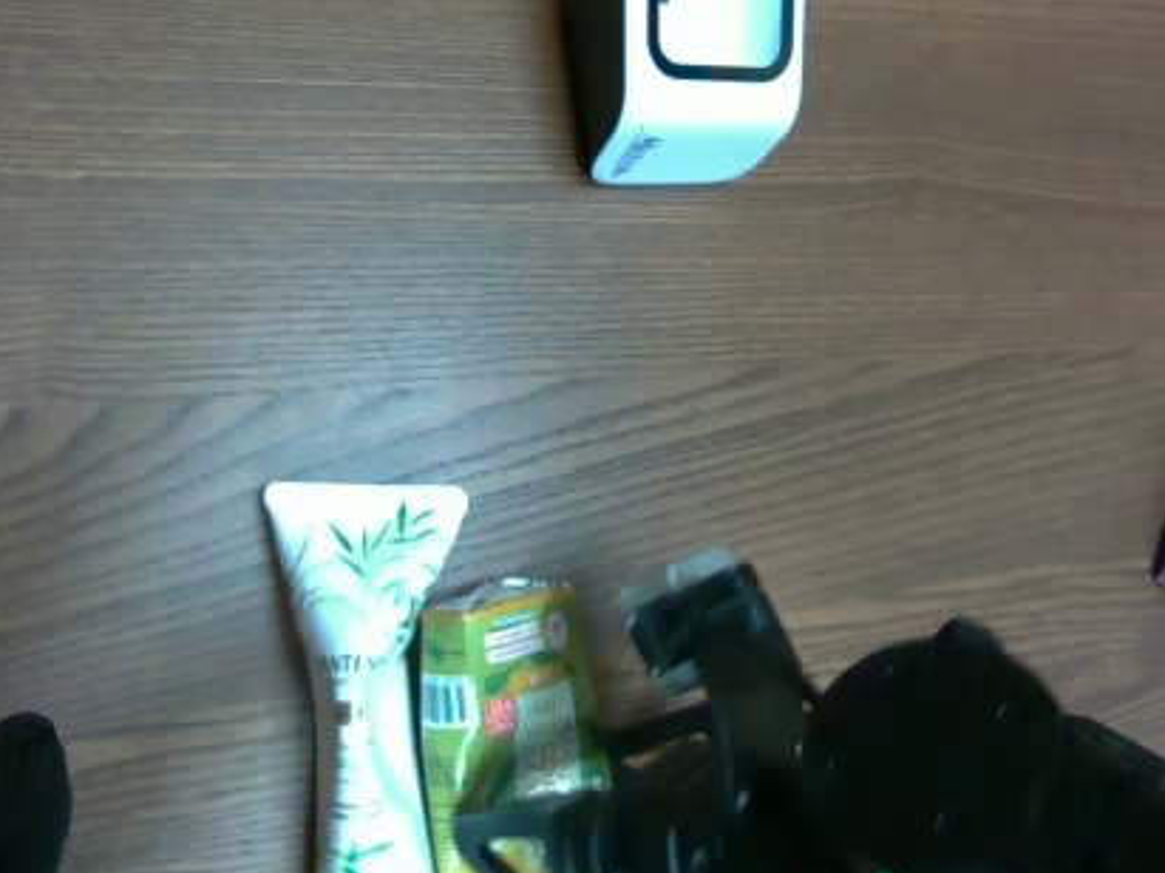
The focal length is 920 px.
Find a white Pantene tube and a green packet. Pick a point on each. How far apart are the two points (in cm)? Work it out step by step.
White Pantene tube: at (364, 537), depth ≈ 35.9 cm
Green packet: at (508, 681), depth ≈ 36.1 cm
Gap in the image plane ≈ 8.0 cm
Depth gap = 36.1 − 35.9 = 0.2 cm
Straight-line distance = √(gap in the image plane² + depth gap²) = √(8.0² + 0.2²) = 8.0 cm
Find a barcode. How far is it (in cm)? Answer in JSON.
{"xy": [446, 690], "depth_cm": 35.4}
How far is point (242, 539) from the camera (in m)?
0.36
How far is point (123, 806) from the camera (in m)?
0.33
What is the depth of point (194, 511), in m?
0.35
